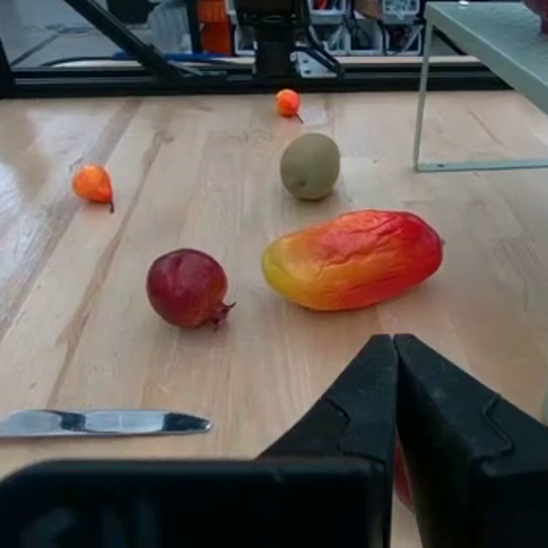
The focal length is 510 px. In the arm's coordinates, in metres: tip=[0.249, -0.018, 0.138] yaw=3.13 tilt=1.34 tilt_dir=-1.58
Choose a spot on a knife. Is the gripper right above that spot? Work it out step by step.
Knife: at (22, 430)
Where the gripper would land: below the image
Offset right in the image ≈ -0.174 m
Offset up in the image ≈ 0.084 m
Image right, in the arm's axes = (cos(yaw), sin(yaw)) = (cos(3.13), sin(3.13)) = (-1.000, 0.012)
Image up, in the arm's axes = (-sin(yaw), cos(yaw)) = (-0.012, -1.000)
Move = offset right * image right + offset up * image up = -0.174 * (-1.000, 0.012) + 0.084 * (-0.012, -1.000) = (0.173, -0.086) m
Target = tip + move = (0.249, -0.018) + (0.173, -0.086) = (0.422, -0.104) m
Distance to move = sqrt(0.173^2 + (-0.086)^2) = 0.193 m
Lined up (within 0.02 m)? 0.193 >= 0.02, so no
